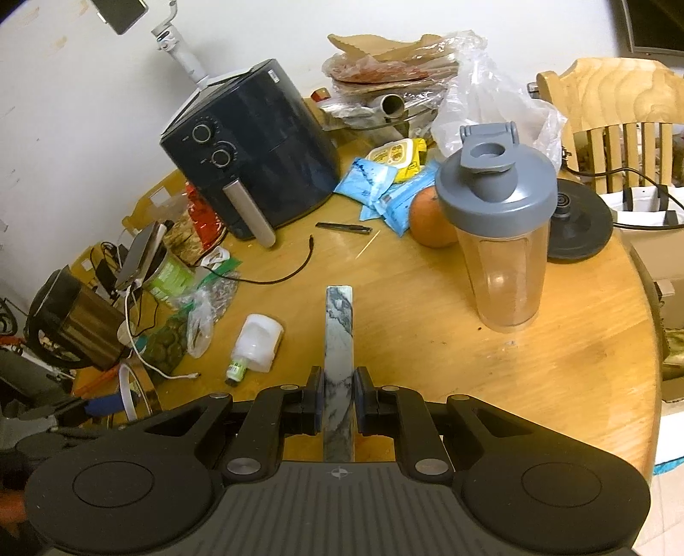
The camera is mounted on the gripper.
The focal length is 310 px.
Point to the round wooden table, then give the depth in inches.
(428,308), 14.3 in
